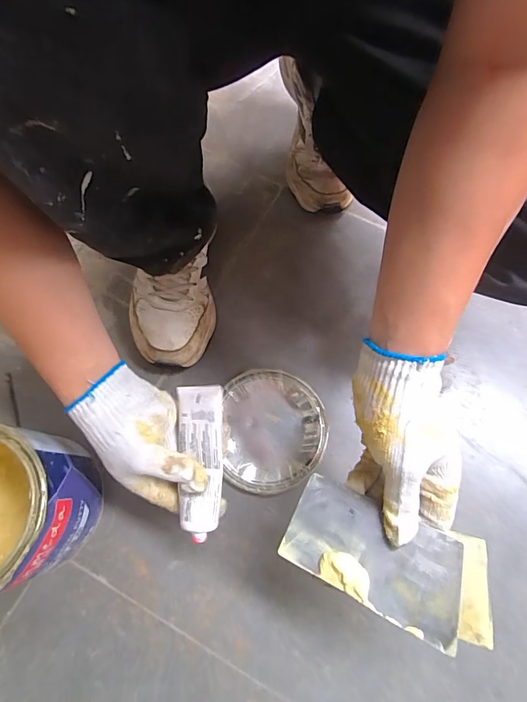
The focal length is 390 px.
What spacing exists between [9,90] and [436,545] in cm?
38.4

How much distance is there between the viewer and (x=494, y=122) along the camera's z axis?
0.239 meters

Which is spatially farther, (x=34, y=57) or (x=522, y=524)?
(x=522, y=524)

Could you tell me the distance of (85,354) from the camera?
34.7 centimetres

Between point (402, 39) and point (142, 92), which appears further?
point (402, 39)

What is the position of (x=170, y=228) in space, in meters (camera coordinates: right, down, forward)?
(-0.097, -0.129, 0.406)

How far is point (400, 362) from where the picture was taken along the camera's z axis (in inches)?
11.56

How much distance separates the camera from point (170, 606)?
0.435 meters

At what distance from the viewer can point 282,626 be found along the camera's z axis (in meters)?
0.429

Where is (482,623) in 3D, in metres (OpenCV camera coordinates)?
(0.164, 0.205, 0.290)

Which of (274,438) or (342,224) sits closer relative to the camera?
(274,438)

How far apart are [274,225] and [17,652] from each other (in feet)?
2.040

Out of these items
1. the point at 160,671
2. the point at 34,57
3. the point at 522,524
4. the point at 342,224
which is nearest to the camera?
the point at 34,57

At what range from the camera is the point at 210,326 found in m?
0.530

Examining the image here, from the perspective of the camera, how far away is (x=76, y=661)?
0.418m

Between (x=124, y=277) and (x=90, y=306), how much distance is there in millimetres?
208

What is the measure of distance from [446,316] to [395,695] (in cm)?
41.1

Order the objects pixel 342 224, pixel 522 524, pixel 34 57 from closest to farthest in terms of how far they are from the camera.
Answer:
pixel 34 57
pixel 522 524
pixel 342 224

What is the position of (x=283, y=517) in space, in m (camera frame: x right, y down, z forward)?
(0.024, 0.197, 0.455)

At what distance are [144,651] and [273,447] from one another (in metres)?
0.259

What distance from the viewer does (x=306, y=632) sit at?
0.426m

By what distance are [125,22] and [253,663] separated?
54.4 centimetres

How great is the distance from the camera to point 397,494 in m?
0.296
